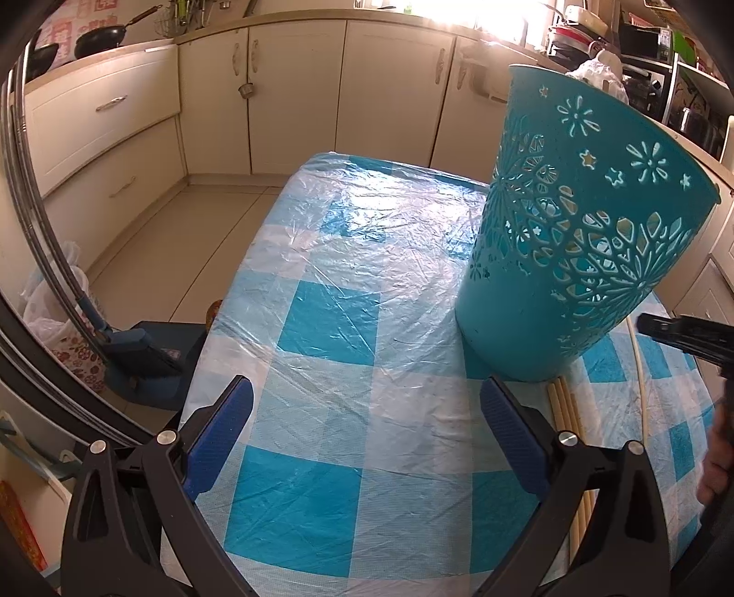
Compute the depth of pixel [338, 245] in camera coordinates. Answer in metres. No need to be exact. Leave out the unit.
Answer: 0.22
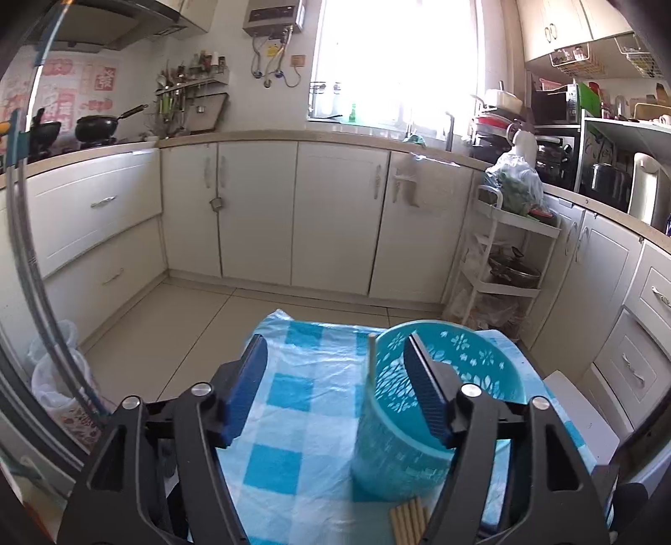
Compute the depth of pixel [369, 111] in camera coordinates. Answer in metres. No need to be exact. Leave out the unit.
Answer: 1.34
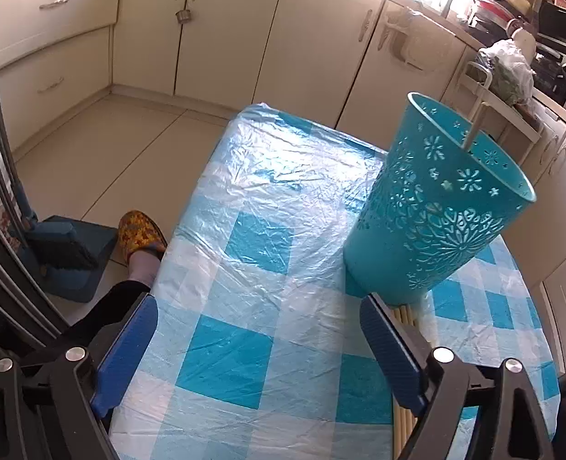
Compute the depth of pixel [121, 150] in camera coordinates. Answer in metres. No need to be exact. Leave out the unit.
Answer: 0.89
